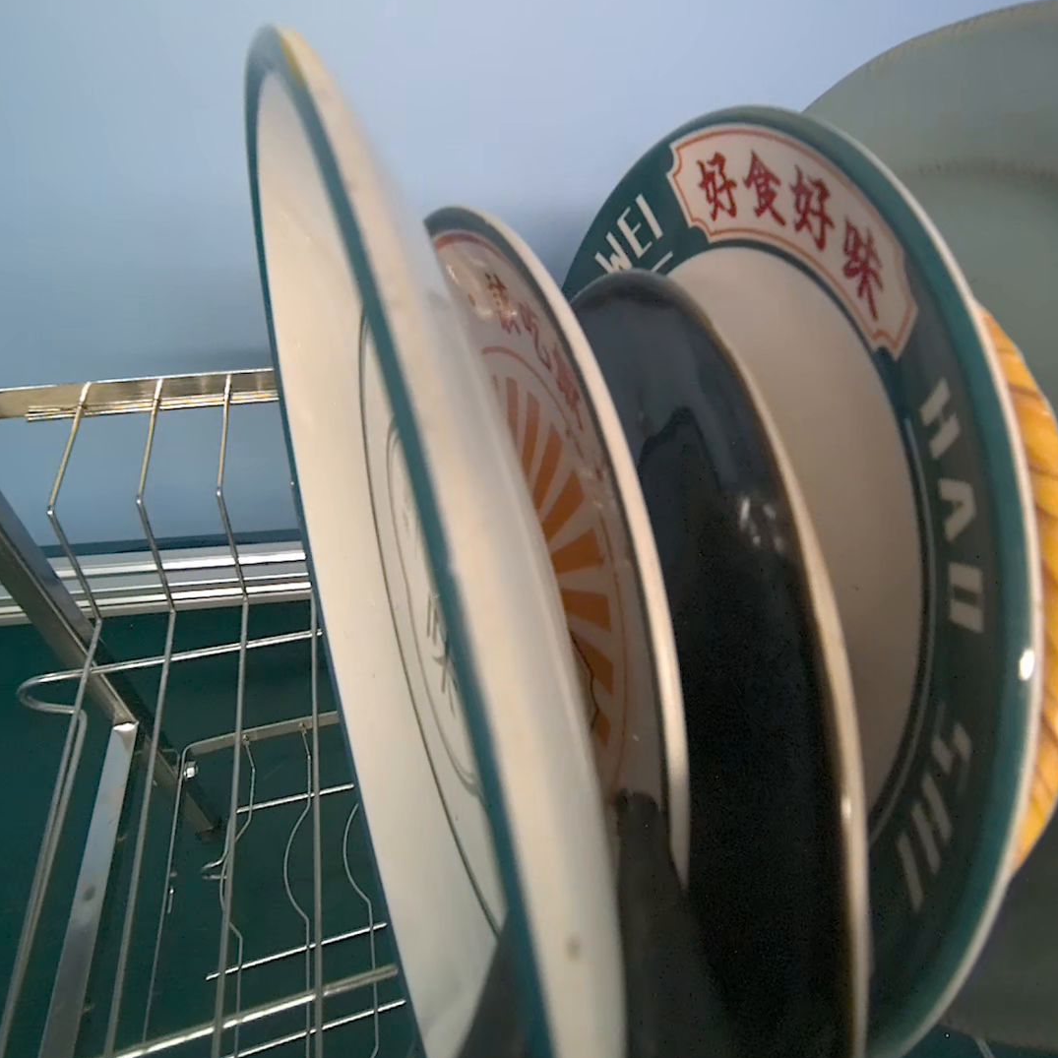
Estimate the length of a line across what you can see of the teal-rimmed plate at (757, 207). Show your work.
Actual span ~ 14.2 cm
Opposite edges: (699, 119), (1004, 888)
Apparent span = sqrt((1004 - 699)**2 + (888 - 119)**2) = 827 px
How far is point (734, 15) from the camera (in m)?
0.34
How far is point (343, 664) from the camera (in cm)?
19.6
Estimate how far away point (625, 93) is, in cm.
35.9
